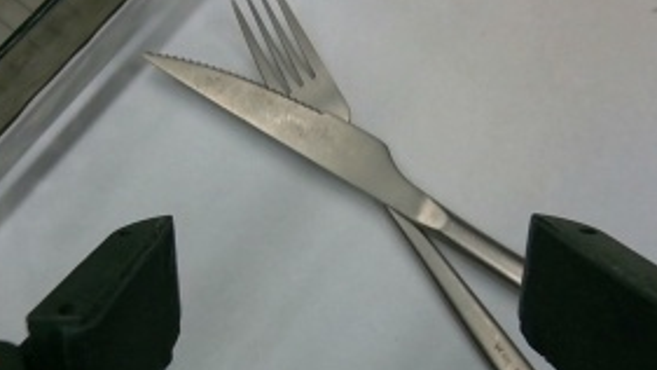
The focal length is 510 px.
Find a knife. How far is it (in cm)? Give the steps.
Pixel: (326, 139)
Edge pixels: (201, 63), (515, 253)
Size in the image = sqrt((515 - 201)**2 + (253 - 63)**2) = 367 px
True size ~ 13.8 cm
Depth = focal length * true size / size in the image = 510 * 13.8 / 367 = 19.2 cm
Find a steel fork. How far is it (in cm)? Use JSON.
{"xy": [295, 73], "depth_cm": 20.1}
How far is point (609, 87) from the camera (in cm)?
20.6
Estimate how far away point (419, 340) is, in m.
0.18
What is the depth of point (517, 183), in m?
0.20
